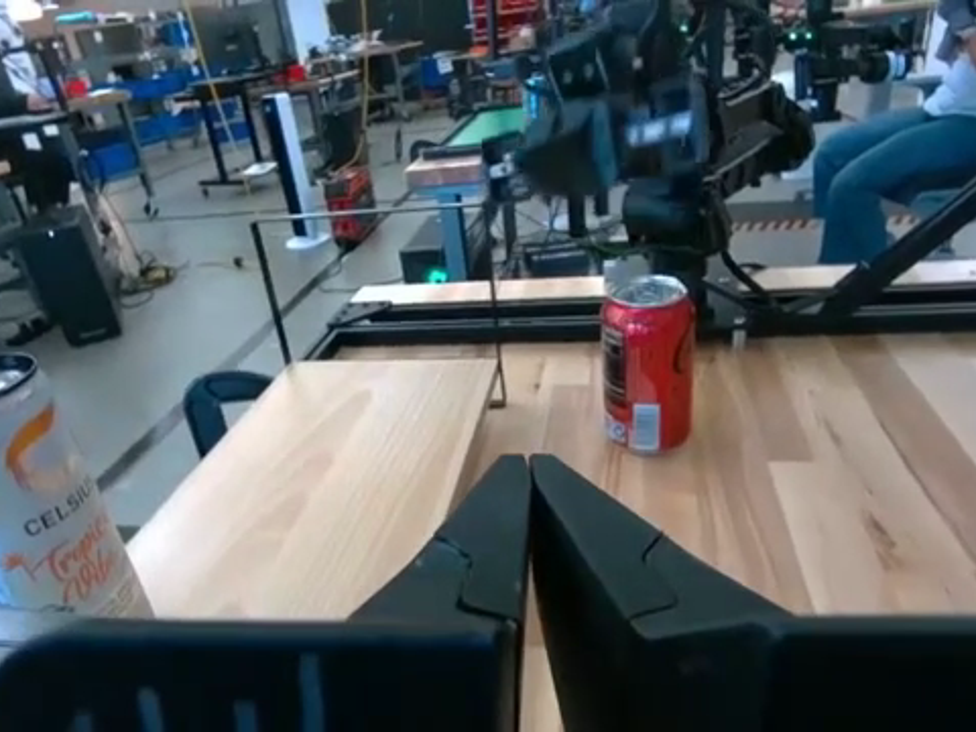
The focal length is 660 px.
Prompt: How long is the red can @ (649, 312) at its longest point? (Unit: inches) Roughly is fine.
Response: 5 in

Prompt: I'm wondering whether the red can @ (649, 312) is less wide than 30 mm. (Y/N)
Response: N

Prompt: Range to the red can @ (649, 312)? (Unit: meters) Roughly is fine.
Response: 0.44 m

